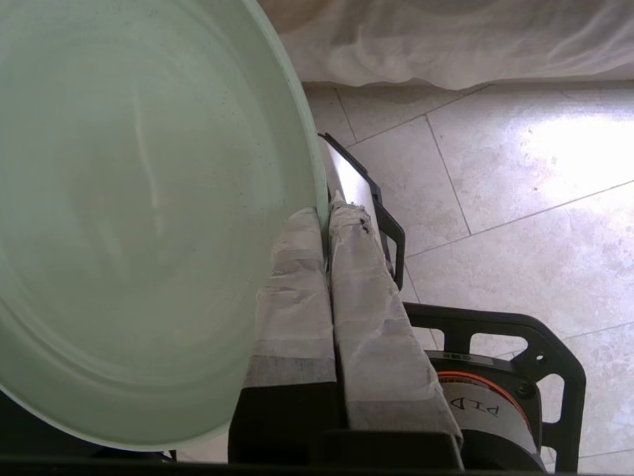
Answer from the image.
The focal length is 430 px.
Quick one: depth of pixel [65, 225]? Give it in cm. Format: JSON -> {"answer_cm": 18.5}
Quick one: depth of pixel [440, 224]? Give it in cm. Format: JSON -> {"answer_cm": 119.0}
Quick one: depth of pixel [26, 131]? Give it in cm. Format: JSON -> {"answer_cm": 16.9}
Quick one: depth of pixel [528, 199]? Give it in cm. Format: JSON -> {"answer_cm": 113.1}
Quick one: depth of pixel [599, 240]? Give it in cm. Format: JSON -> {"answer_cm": 111.3}
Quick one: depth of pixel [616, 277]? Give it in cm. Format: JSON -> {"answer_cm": 112.1}
